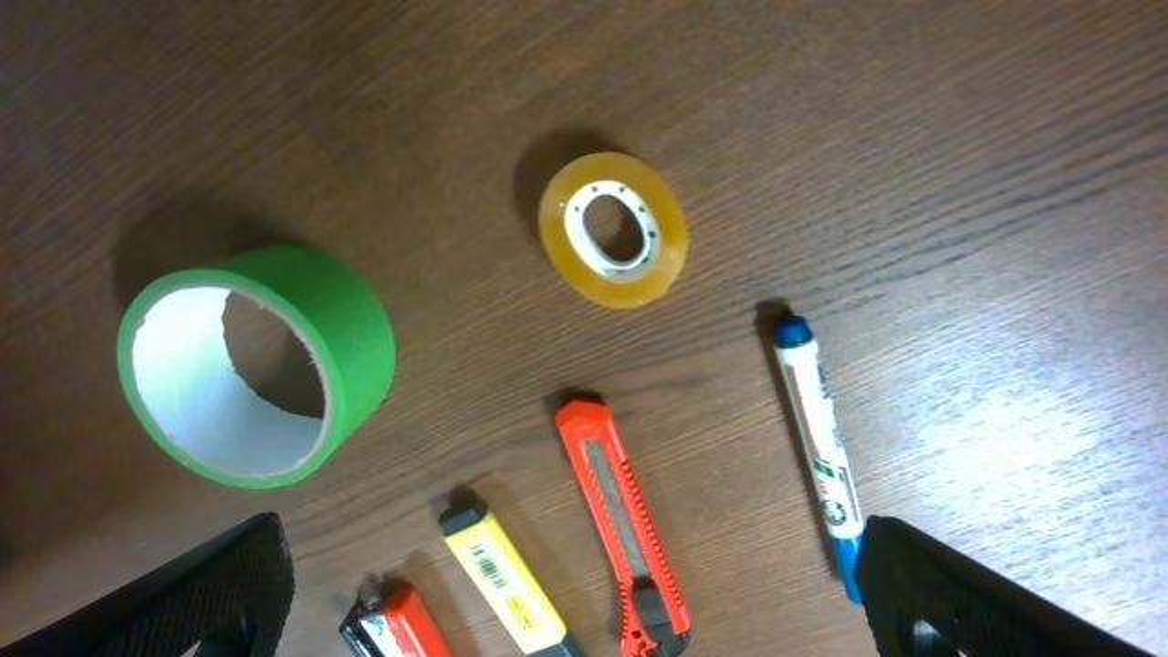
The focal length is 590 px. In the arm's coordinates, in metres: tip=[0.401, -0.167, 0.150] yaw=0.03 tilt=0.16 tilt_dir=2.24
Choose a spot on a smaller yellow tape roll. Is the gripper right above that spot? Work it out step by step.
Smaller yellow tape roll: at (617, 283)
Where the gripper would land: (615, 309)
Gap right in the image ~ 0.001 m
Gap up in the image ~ 0.010 m
Image right, in the arm's axes = (cos(yaw), sin(yaw)) = (cos(0.03), sin(0.03)) = (1.000, 0.030)
Image up, in the arm's axes = (-sin(yaw), cos(yaw)) = (-0.030, 1.000)
Move = gap right * image right + gap up * image up = 0.001 * (1.000, 0.030) + 0.010 * (-0.030, 1.000) = (0.001, 0.010) m
New position = tip + move = (0.401, -0.167) + (0.001, 0.010) = (0.402, -0.157) m
Length of the move = sqrt(0.001**2 + 0.010**2) = 0.010 m
Lined up (within 0.02 m)? 0.010 < 0.02, so yes
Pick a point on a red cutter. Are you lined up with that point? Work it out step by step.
Red cutter: at (654, 614)
Where the gripper would land: (615, 309)
Gap right in the image ~ 0.021 m
Gap up in the image ~ -0.151 m
Image right, in the arm's axes = (cos(yaw), sin(yaw)) = (cos(0.03), sin(0.03)) = (1.000, 0.030)
Image up, in the arm's axes = (-sin(yaw), cos(yaw)) = (-0.030, 1.000)
Move = gap right * image right + gap up * image up = 0.021 * (1.000, 0.030) + (-0.151) * (-0.030, 1.000) = (0.026, -0.150) m
New position = tip + move = (0.401, -0.167) + (0.026, -0.150) = (0.427, -0.317) m
Length of the move = sqrt(0.026**2 + (-0.150)**2) = 0.152 m
Lined up (within 0.02 m)? 0.152 >= 0.02, so no
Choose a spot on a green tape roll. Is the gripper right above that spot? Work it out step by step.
Green tape roll: at (252, 446)
Where the gripper would land: (615, 309)
Gap right in the image ~ -0.151 m
Gap up in the image ~ -0.062 m
Image right, in the arm's axes = (cos(yaw), sin(yaw)) = (cos(0.03), sin(0.03)) = (1.000, 0.030)
Image up, in the arm's axes = (-sin(yaw), cos(yaw)) = (-0.030, 1.000)
Move = gap right * image right + gap up * image up = -0.151 * (1.000, 0.030) + (-0.062) * (-0.030, 1.000) = (-0.149, -0.067) m
New position = tip + move = (0.401, -0.167) + (-0.149, -0.067) = (0.252, -0.234) m
Length of the move = sqrt((-0.149)**2 + (-0.067)**2) = 0.163 m
Lined up (within 0.02 m)? 0.163 >= 0.02, so no
